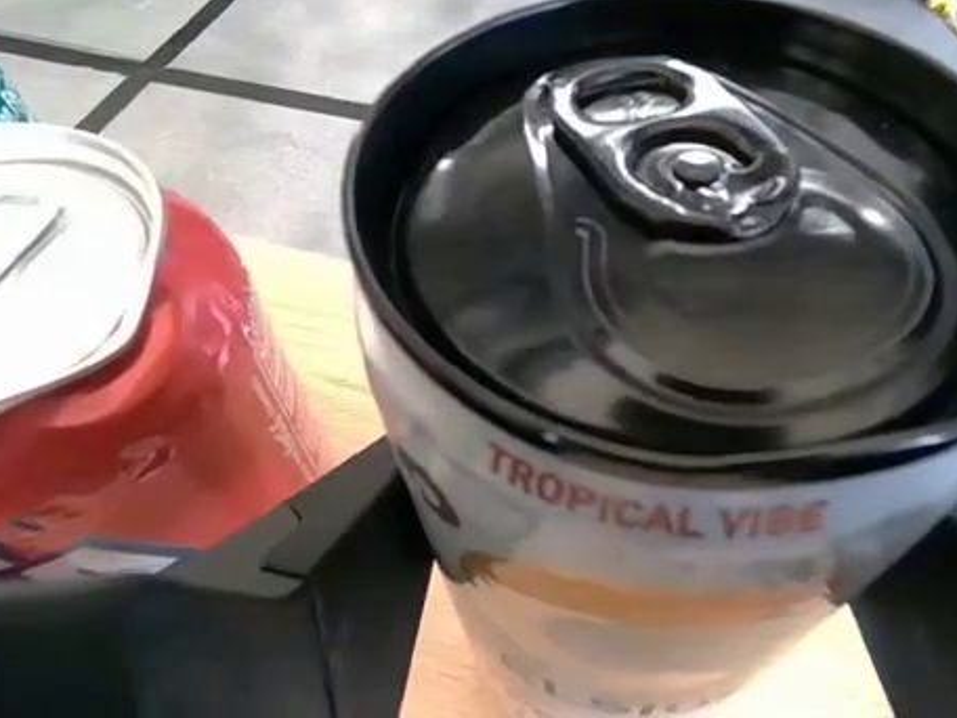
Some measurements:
- wrist-cam gripper alignment to the red can at x=78, y=385: left: 7.1 cm, up: 2.0 cm
- viewer distance to the red can at x=78, y=385: 8.5 cm
